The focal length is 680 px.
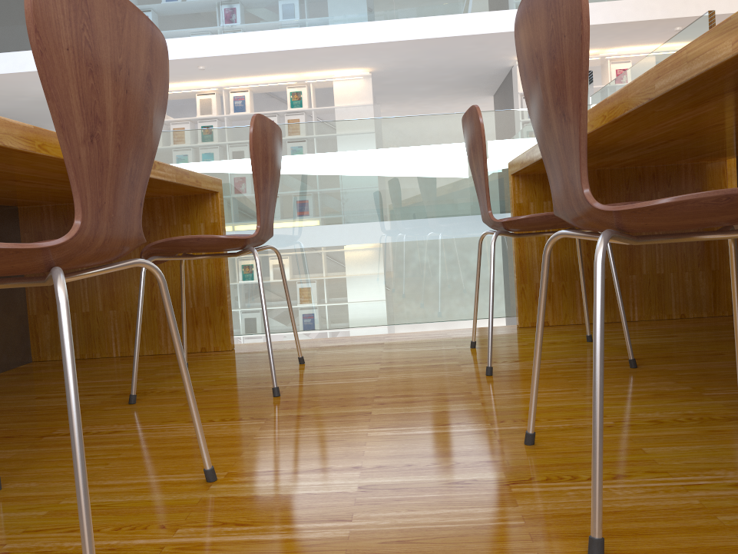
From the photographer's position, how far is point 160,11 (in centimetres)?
721

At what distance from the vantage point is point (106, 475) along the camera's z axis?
1158 mm

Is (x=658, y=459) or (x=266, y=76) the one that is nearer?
(x=658, y=459)

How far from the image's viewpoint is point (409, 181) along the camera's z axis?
2508 millimetres

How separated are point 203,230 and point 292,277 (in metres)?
0.37

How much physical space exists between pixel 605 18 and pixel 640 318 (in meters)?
5.38

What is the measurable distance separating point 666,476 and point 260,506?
0.59 m

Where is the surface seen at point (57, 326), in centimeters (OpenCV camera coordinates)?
(-111, 18, 242)

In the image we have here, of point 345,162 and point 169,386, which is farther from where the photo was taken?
point 345,162

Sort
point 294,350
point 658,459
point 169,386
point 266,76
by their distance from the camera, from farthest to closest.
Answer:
point 266,76, point 294,350, point 169,386, point 658,459

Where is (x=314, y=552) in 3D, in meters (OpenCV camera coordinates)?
(-0.07, 0.33, 0.83)

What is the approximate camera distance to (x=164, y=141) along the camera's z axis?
2.47m

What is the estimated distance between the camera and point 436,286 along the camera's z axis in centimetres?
253

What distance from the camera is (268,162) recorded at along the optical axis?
175 centimetres

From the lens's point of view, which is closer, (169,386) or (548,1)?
(548,1)

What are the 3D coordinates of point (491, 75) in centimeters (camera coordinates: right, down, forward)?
(160, -264, 891)

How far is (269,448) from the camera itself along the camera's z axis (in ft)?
4.10

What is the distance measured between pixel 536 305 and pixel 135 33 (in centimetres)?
190

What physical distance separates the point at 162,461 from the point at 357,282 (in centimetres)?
139

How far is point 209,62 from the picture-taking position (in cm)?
734

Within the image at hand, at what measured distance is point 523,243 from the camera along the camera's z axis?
247cm

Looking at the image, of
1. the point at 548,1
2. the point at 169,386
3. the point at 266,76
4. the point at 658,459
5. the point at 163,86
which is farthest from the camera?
the point at 266,76

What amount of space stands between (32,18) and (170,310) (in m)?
0.48
